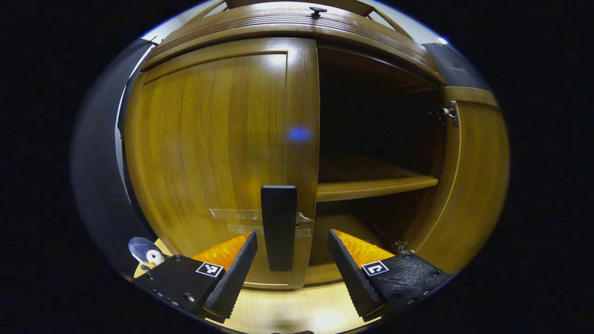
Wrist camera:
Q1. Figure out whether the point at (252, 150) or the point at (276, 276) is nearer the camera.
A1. The point at (252, 150)

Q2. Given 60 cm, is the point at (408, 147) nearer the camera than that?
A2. Yes

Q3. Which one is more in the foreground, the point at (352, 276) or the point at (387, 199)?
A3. The point at (352, 276)

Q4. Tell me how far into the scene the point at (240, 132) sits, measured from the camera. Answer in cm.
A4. 12.8 cm

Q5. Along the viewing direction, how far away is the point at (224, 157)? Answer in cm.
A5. 13.3 cm

